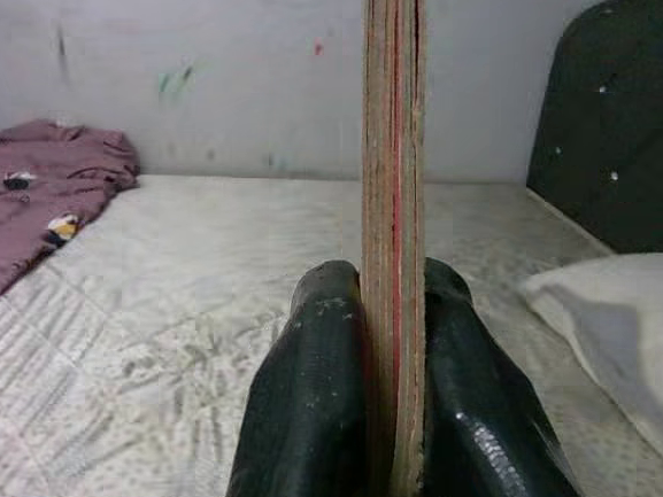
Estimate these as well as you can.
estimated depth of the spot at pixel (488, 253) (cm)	103.2
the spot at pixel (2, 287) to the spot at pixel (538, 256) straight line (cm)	105.8
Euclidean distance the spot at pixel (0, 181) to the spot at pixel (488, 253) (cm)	118.7
